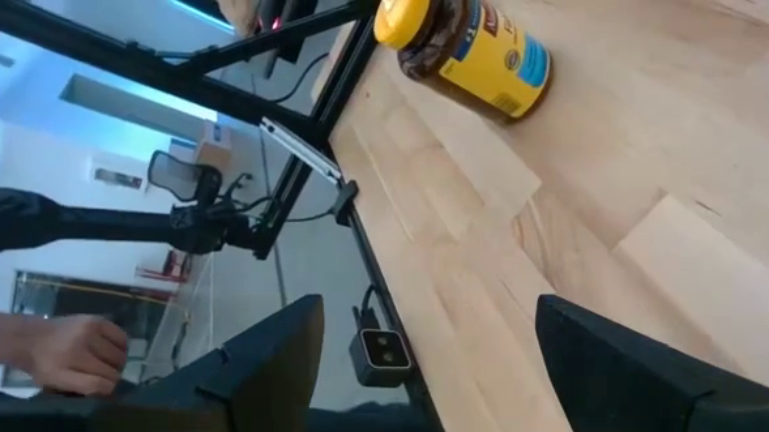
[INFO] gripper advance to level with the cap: 223 mm
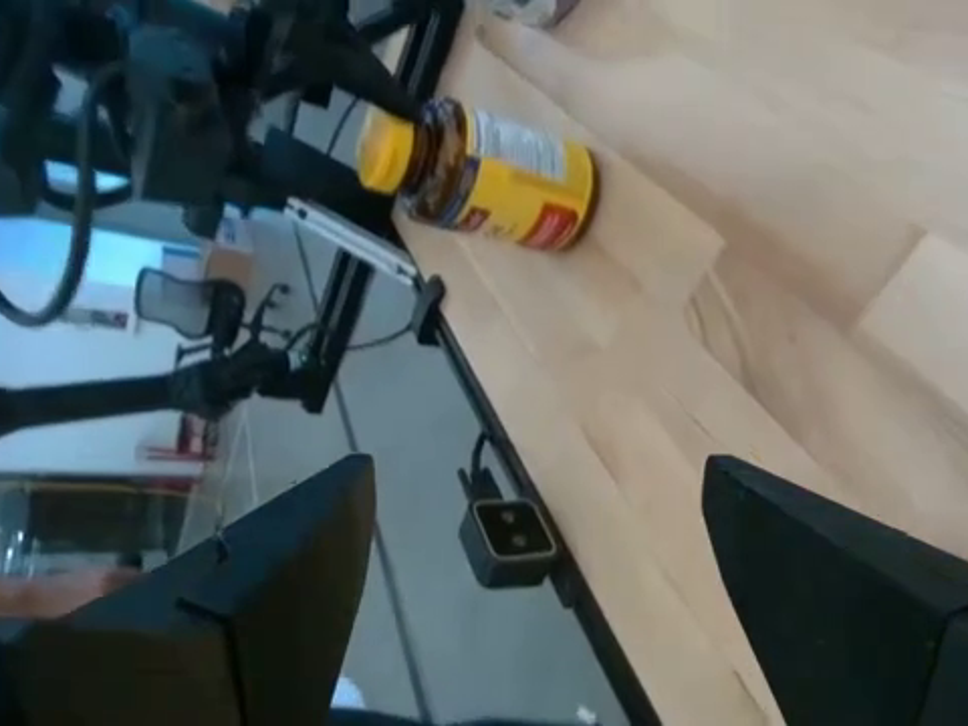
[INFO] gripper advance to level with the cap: 272 mm
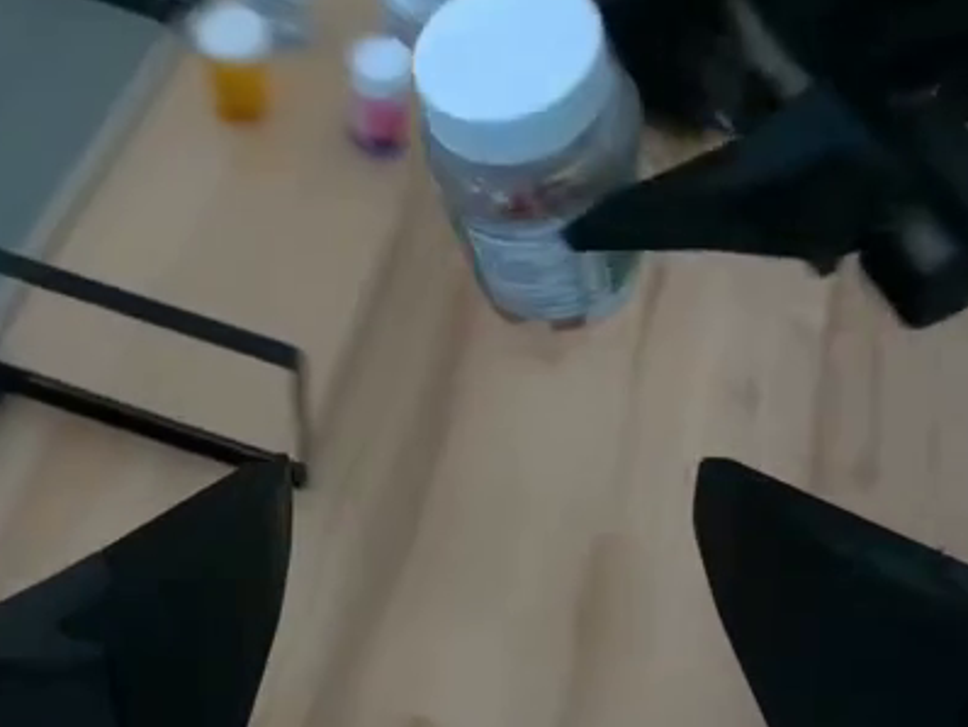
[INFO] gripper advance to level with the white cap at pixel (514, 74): 120 mm
